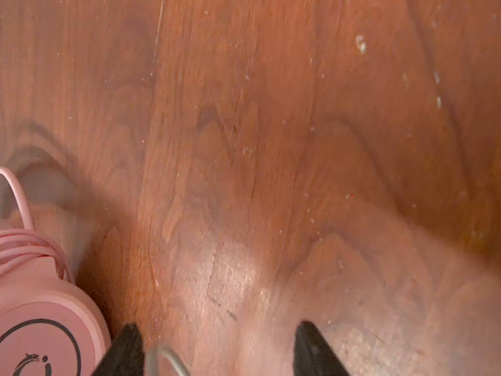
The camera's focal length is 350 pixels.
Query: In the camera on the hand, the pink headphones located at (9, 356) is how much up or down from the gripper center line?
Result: I'd say 9.4 cm down.
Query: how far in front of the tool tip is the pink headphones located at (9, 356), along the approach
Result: Close to 6.0 cm.
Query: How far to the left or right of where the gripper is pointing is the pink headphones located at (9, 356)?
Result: Looks like 10.9 cm left.
